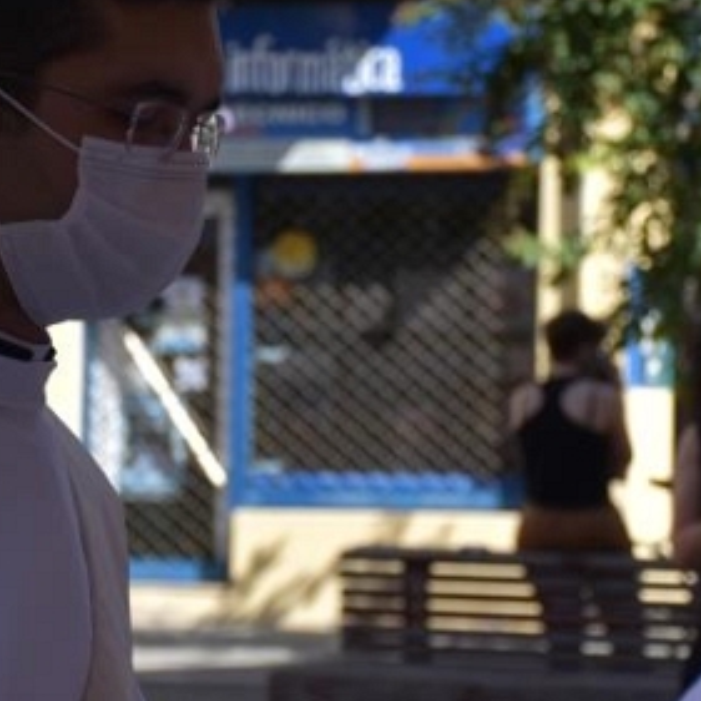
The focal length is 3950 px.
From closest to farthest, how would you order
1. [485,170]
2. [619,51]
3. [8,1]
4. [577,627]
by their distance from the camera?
1. [8,1]
2. [577,627]
3. [619,51]
4. [485,170]

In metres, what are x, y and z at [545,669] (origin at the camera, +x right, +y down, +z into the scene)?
(0.68, 1.12, 13.87)

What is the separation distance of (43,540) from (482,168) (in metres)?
21.3

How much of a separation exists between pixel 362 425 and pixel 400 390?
1.08 ft

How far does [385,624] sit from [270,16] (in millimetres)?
11066

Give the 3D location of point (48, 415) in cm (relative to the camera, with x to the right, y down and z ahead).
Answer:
(-23, 5, 306)

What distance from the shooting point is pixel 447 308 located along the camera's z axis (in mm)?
24501

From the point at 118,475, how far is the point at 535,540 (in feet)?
33.8

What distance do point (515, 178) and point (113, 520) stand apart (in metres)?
18.8

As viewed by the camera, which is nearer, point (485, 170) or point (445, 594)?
point (445, 594)

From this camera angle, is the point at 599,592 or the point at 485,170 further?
the point at 485,170

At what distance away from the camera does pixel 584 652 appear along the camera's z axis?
13.8 m

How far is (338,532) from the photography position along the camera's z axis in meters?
24.3

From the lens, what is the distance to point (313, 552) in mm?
24322

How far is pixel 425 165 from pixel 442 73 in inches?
43.0

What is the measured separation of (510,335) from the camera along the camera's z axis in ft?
80.0

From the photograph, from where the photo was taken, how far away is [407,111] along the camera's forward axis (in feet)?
80.6

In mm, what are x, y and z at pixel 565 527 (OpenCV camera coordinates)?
(821, 678, 15123)

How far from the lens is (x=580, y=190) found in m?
23.2

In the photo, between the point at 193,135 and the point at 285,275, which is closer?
the point at 193,135

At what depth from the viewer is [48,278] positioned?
3001 mm

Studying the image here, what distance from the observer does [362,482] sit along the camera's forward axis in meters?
24.7

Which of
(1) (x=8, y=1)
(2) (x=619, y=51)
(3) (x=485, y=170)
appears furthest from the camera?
(3) (x=485, y=170)
